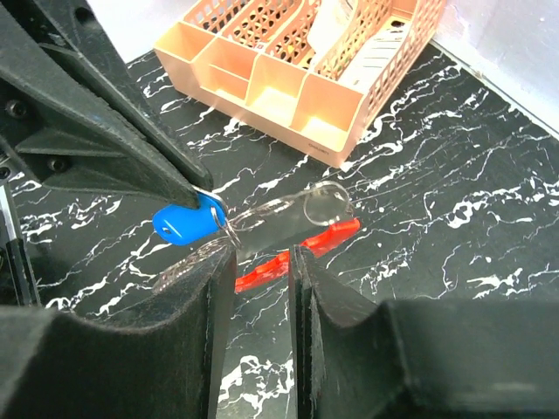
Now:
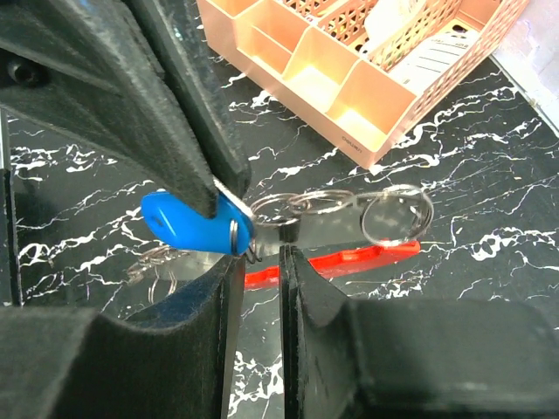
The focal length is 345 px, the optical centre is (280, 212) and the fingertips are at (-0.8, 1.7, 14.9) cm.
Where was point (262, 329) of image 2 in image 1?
[271, 331]
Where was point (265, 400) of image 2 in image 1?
[285, 394]
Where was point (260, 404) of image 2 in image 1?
[282, 399]
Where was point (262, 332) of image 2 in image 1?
[271, 334]
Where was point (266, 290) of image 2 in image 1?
[268, 295]
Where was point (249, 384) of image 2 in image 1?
[269, 383]
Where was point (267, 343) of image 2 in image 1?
[278, 343]
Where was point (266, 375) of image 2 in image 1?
[283, 372]
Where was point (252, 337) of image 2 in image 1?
[264, 340]
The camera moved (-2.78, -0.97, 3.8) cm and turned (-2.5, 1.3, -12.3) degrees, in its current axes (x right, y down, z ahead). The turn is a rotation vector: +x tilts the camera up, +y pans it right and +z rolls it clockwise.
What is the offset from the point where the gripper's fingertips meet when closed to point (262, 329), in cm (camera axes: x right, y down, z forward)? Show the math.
In image 1: (271, 331)
Lens distortion: small
Without the rotation = (271, 331) rotated by (2.5, -1.3, 12.3) degrees = (240, 309)
Shift in x = 240 - 262 = -22 px
Pixels from centre = 240 - 280 = -40 px
Depth = (focal length * move right - pixels from centre * move ahead) / shift = (345 * (-2.78) - (-40) * 3.8) / (-22) = (-959.1 - (-152)) / (-22) = -807.1 / (-22) = 36.7 cm
Right of the camera = (x - centre x) * depth / focal length = (262 - 280) * 36.7 / 345 = -1.9 cm
Down from the camera = (y - centre y) * depth / focal length = (329 - 212) * 36.7 / 345 = 12.4 cm
Offset = (right, down, depth) - fingertips = (-1.9, 12.4, 36.7) - (-0.8, 1.7, 14.9) = (-1.1, 10.7, 21.8) cm
If I closed now, would that point be between the fingertips? no
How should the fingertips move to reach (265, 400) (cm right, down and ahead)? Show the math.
In image 1: (285, 394)
Lens distortion: small
Without the rotation = (285, 394) rotated by (2.5, -1.3, 12.3) degrees = (241, 372)
Shift in y = 372 - 400 = -28 px
Pixels from centre = 372 - 212 = 160 px
Depth = (focal length * move down - pixels from centre * move ahead) / shift = (345 * (-0.97) - 160 * 3.8) / (-28) = (-334.65 - 608) / (-28) = -942.65 / (-28) = 33.7 cm
Right of the camera = (x - centre x) * depth / focal length = (265 - 280) * 33.7 / 345 = -1.5 cm
Down from the camera = (y - centre y) * depth / focal length = (400 - 212) * 33.7 / 345 = 18.4 cm
Offset = (right, down, depth) - fingertips = (-1.5, 18.4, 33.7) - (-0.8, 1.7, 14.9) = (-0.7, 16.7, 18.8) cm
If I closed now, would that point be between the fingertips? no
